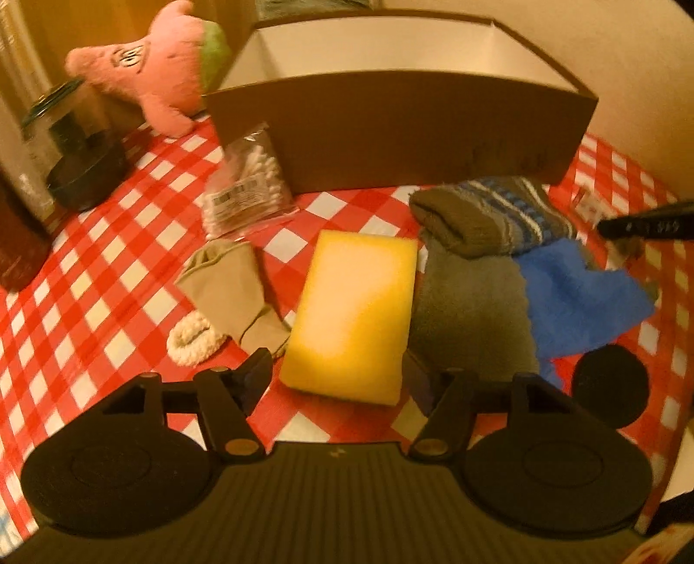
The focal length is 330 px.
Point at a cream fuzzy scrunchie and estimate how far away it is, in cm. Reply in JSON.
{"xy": [190, 339], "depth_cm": 22.1}
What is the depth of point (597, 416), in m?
0.159
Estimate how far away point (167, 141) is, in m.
0.376
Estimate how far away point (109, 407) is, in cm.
6.7
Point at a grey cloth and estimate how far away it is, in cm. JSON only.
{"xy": [473, 312], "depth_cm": 19.4}
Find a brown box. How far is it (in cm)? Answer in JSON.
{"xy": [398, 129], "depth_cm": 23.5}
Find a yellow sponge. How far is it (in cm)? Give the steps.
Position in the image: (354, 310)
Edges: (296, 308), (409, 324)
Size in pixels = sqrt((409 - 296)^2 + (324 - 308)^2) = 114 px
True size ≈ 6.8 cm
Depth = focal length * true size / size in pixels = 330 * 6.8 / 114 = 19.7 cm
